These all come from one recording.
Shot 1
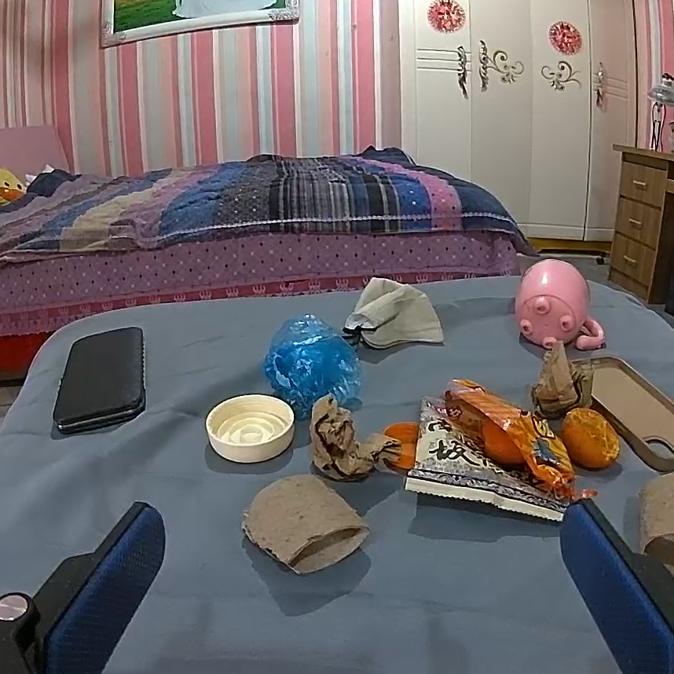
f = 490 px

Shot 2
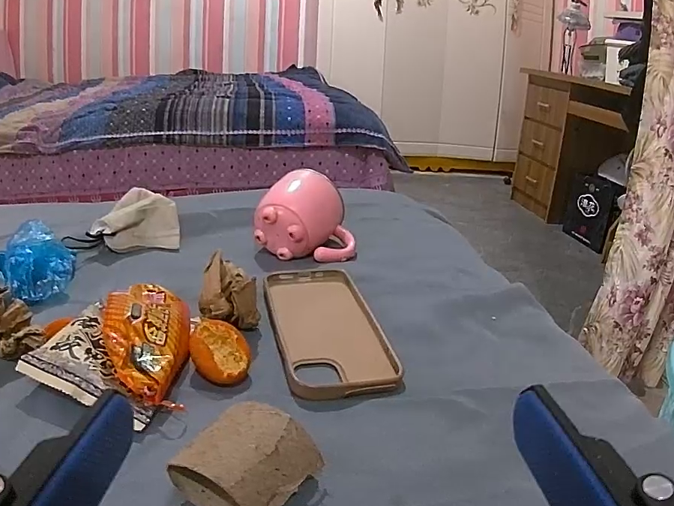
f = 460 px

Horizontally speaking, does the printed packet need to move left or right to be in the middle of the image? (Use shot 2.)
right

